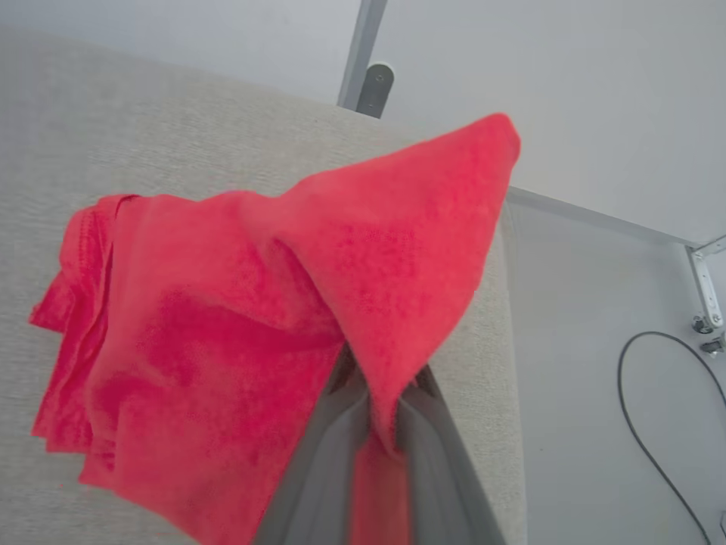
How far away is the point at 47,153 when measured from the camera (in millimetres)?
250

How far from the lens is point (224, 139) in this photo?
30.2 centimetres

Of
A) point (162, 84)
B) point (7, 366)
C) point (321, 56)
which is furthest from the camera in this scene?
point (321, 56)

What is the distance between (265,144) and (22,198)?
0.544 ft

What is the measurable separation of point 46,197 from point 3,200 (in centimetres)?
2.3

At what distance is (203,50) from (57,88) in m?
0.26

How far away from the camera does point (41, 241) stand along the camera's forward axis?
226mm

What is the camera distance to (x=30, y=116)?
0.852ft

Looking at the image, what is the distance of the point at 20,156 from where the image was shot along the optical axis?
244 millimetres

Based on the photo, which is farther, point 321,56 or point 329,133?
point 321,56

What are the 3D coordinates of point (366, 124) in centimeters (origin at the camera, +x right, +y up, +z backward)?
(0.4, 14.5, -36.4)

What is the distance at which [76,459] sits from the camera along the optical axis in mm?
196

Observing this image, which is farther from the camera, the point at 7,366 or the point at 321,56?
the point at 321,56

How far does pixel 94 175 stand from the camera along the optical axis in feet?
0.83

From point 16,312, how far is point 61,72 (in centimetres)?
20.0

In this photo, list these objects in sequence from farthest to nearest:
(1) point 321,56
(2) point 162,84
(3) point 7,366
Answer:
1. (1) point 321,56
2. (2) point 162,84
3. (3) point 7,366

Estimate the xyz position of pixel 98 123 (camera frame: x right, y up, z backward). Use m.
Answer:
(-0.194, 0.110, -0.273)

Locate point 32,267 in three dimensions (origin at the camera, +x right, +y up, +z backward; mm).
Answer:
(-194, 3, -219)

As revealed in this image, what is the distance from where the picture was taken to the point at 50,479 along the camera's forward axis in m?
0.19

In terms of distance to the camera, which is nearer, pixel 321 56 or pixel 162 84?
pixel 162 84

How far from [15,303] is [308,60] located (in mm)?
442

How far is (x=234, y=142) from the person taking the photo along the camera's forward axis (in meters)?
0.30

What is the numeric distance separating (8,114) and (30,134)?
0.03 metres
